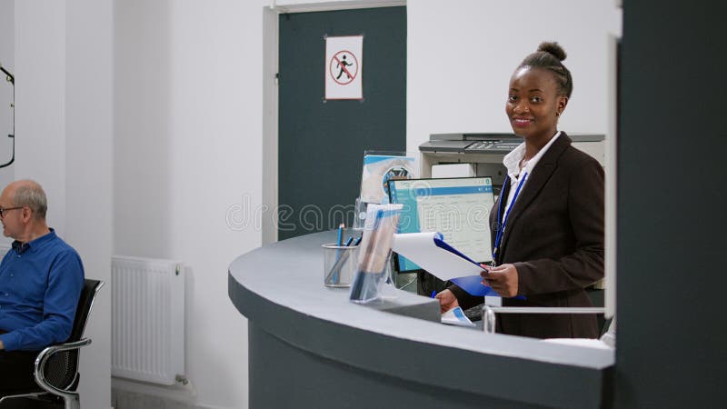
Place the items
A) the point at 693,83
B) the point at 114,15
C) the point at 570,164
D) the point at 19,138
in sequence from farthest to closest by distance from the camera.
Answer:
1. the point at 114,15
2. the point at 19,138
3. the point at 570,164
4. the point at 693,83

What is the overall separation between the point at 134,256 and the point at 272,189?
3.15 feet

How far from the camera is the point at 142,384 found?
14.2 feet

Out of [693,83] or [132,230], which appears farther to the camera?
[132,230]

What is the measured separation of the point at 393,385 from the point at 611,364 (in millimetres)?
404

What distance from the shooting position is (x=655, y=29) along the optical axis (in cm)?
105

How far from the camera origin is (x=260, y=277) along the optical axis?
185 cm

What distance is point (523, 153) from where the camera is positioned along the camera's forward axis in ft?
6.79

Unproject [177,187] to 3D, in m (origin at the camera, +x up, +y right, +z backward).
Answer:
(0.10, -1.08, -4.22)

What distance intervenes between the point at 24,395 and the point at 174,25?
7.17ft

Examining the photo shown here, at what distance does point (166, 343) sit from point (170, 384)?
24 centimetres

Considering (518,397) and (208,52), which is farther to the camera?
(208,52)

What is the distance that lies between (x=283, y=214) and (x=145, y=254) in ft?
2.93

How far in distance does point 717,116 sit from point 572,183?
80 centimetres

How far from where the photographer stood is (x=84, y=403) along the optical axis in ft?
12.5

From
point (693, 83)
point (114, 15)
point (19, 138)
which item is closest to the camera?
point (693, 83)

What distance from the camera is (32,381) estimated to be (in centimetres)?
298

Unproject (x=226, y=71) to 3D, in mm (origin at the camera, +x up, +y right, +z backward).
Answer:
(741, -761, -4031)

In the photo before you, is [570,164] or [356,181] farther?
[356,181]

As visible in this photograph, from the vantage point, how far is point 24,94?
3598 mm

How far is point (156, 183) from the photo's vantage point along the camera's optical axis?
427cm

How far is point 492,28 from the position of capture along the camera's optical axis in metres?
3.37

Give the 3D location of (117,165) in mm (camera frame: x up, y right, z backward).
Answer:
(234, -1489, -4387)
